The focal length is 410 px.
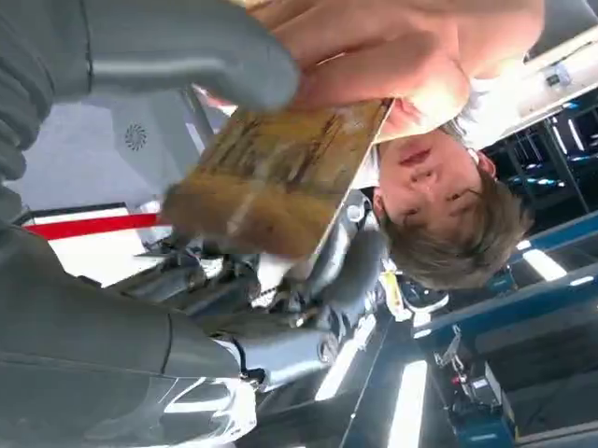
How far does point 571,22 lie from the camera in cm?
206.5

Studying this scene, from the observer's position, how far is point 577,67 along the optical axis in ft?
7.278

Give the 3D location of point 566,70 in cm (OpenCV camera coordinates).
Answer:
(148.8, -85.6, 223.3)

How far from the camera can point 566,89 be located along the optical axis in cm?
227.7

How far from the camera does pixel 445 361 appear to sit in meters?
2.020

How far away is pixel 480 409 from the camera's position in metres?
1.957

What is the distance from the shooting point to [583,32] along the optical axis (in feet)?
6.701

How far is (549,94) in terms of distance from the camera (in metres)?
2.314

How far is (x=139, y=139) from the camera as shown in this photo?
137.1 cm

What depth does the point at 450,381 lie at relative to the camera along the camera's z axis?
80.53 inches
